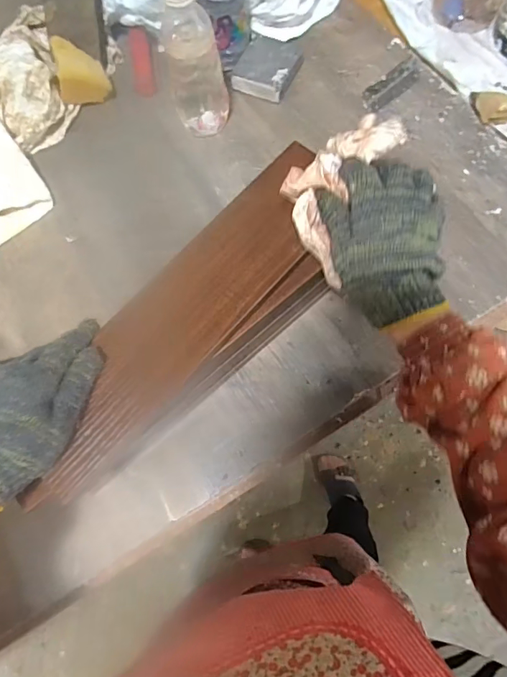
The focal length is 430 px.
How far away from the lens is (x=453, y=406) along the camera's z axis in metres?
0.31

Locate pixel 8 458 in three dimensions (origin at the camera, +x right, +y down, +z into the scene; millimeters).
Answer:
(-163, 80, 289)

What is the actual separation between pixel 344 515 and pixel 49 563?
851 millimetres

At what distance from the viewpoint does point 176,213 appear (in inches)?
19.74

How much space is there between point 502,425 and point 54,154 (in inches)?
22.46

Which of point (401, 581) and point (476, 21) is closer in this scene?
point (476, 21)

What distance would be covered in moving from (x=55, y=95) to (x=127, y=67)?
0.342 feet

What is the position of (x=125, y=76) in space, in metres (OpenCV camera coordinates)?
(-0.169, -0.345, 0.571)

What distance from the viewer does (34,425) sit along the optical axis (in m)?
0.30

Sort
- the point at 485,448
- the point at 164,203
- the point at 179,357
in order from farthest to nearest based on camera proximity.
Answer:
the point at 164,203 → the point at 179,357 → the point at 485,448

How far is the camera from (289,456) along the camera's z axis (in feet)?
1.42

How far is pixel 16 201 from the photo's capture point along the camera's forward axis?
1.692 feet

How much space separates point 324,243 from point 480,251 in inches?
8.64

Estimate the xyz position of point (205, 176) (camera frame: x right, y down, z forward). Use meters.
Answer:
(-0.057, -0.194, 0.520)

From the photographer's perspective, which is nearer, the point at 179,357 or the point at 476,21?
the point at 179,357

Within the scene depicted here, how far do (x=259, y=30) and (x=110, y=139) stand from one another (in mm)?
253

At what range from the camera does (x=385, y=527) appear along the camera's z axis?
116.9 centimetres

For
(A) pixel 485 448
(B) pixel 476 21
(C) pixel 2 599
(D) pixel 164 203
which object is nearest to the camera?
(A) pixel 485 448

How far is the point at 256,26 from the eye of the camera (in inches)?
22.92

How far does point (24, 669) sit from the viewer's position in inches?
44.14

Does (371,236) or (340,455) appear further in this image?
(340,455)

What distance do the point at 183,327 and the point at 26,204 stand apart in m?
0.31

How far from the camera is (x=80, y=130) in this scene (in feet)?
1.81
